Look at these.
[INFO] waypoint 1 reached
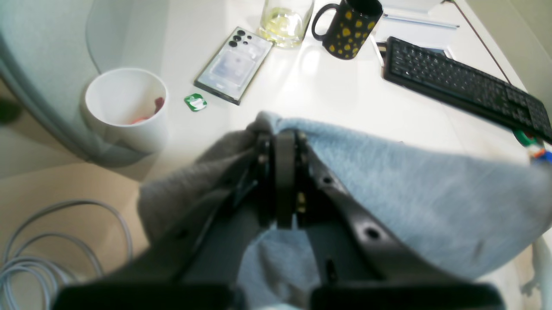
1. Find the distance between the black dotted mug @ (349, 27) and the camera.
432 mm
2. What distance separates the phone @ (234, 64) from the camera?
416 mm
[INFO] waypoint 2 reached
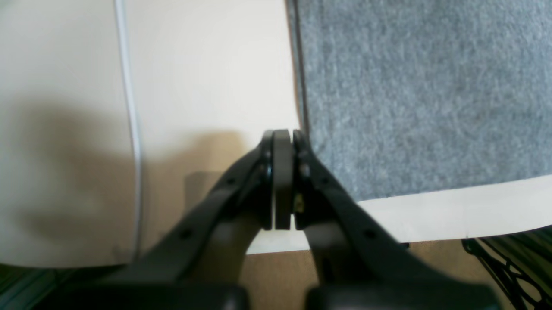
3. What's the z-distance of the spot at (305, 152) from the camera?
99 mm
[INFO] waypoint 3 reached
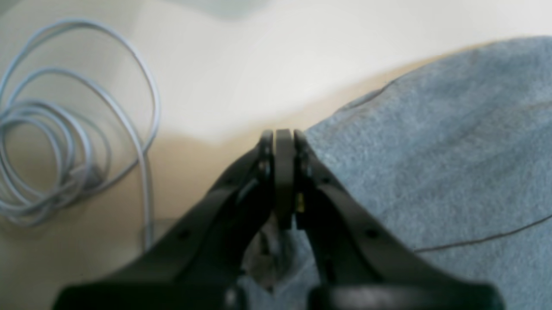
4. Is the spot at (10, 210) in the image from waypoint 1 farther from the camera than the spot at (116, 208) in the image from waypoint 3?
yes
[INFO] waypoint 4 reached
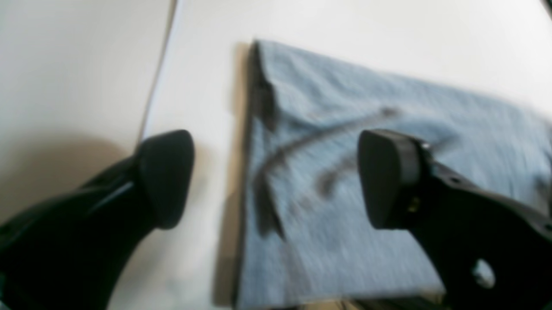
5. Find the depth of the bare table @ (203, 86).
167 mm
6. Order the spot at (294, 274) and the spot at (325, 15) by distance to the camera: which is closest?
the spot at (294, 274)
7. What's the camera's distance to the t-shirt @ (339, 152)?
195 mm
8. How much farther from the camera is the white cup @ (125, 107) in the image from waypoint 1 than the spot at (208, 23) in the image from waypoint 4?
118 mm
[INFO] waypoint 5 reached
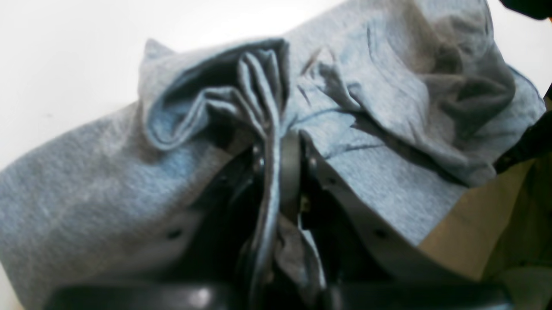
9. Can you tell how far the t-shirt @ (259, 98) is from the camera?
111 mm
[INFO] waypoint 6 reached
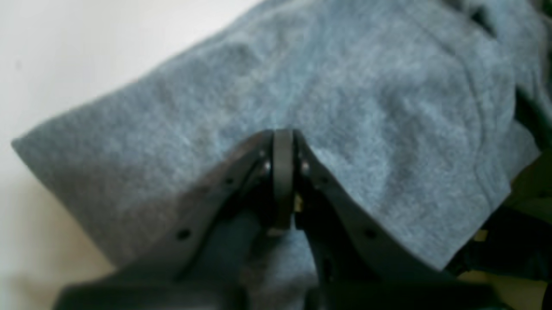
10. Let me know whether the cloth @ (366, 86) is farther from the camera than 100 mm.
yes
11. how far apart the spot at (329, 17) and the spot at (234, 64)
61 mm
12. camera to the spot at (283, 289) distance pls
126 mm
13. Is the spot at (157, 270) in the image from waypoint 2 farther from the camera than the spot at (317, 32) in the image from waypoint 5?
no
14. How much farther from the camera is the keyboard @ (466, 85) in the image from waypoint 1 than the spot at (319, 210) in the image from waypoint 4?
335 mm
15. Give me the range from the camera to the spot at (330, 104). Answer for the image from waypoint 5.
164 mm
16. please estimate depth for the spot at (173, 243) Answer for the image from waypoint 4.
149 mm
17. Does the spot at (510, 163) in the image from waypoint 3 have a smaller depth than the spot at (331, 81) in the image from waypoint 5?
no
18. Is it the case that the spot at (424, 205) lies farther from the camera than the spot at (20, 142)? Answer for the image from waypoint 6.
yes
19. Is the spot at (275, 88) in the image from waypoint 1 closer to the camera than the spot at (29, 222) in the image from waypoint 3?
no
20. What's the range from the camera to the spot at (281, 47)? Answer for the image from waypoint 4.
187 mm
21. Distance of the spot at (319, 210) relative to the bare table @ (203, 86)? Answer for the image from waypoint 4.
128 mm
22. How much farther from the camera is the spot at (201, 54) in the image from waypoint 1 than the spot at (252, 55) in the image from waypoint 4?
240 mm
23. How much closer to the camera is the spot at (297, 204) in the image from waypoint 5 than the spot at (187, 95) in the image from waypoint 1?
274 mm
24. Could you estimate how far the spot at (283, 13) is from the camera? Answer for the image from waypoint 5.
196 mm
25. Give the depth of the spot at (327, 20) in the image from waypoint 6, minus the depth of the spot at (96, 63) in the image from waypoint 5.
-23 mm
